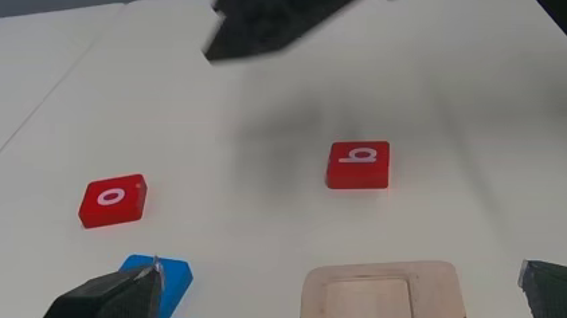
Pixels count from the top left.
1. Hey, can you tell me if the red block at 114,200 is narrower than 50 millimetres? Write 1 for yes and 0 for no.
1
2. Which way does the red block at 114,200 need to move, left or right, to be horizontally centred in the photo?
Right
